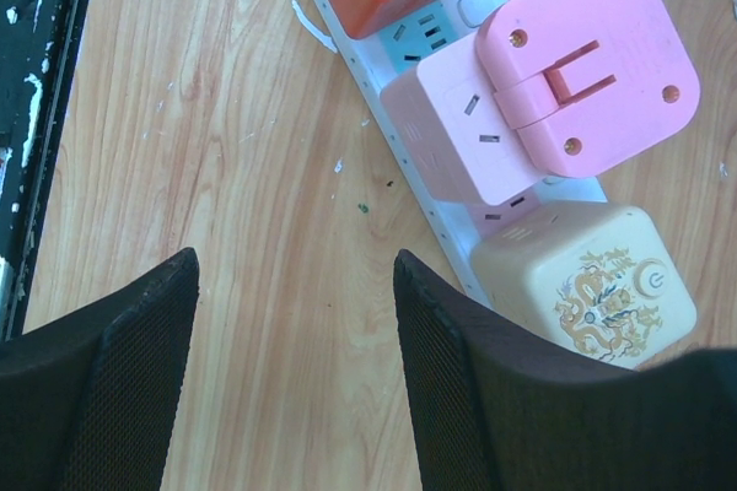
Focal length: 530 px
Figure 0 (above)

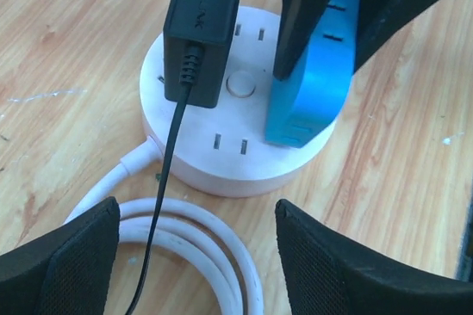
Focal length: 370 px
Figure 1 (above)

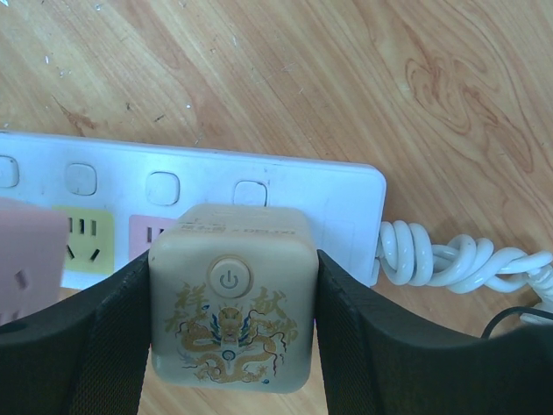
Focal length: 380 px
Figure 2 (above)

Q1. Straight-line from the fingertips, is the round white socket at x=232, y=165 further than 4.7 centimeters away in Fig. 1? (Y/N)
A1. N

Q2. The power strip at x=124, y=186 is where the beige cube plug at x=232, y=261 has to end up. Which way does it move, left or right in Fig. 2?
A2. left

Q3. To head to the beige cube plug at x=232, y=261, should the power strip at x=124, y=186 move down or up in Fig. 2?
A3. down

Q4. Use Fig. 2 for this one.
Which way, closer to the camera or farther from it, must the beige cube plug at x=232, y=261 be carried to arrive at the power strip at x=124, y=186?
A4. farther

